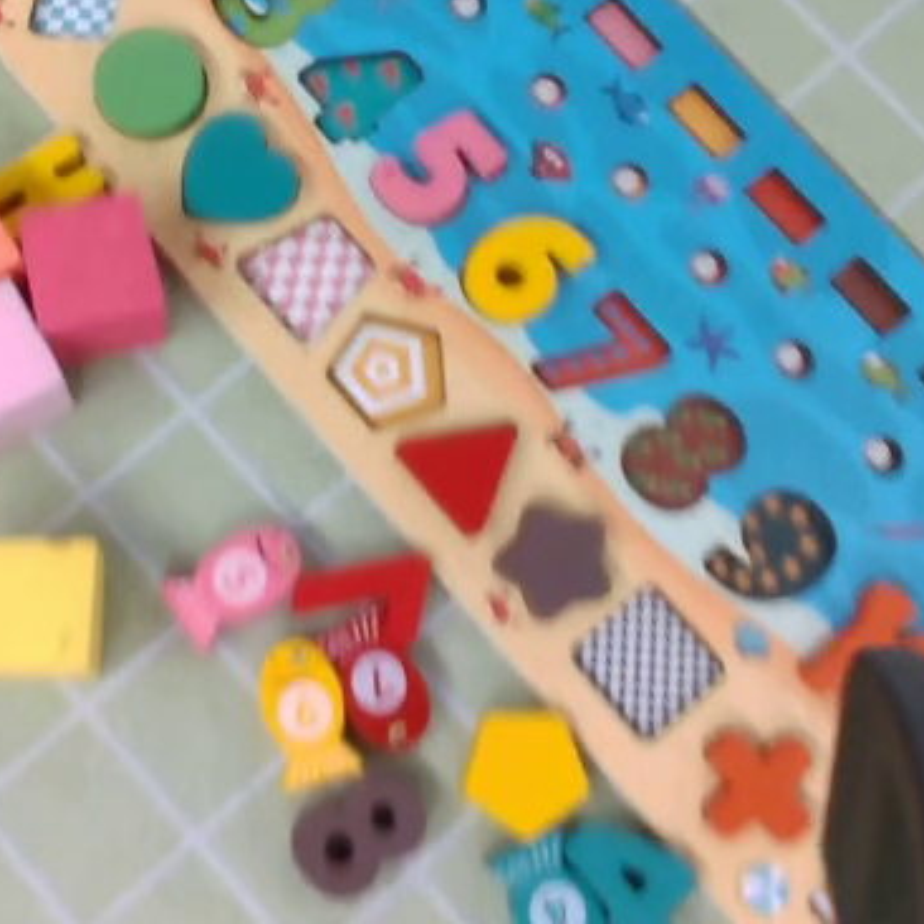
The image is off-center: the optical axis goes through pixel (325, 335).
in camera coordinates (x right, y down, z forward), what is the position of the pink fish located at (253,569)? use m. (-0.021, 0.067, 0.440)
